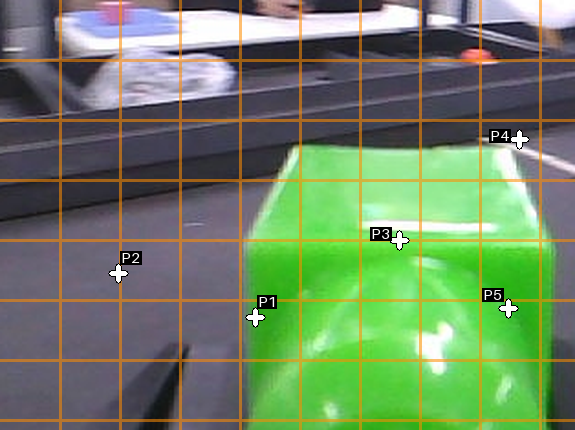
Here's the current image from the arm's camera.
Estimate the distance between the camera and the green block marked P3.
9.6 centimetres
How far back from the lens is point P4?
132.6 centimetres
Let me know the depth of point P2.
91.4 centimetres
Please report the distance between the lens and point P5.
9.6 centimetres
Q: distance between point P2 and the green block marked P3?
83.8 centimetres
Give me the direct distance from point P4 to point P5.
127.7 centimetres
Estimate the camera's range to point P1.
10.0 centimetres
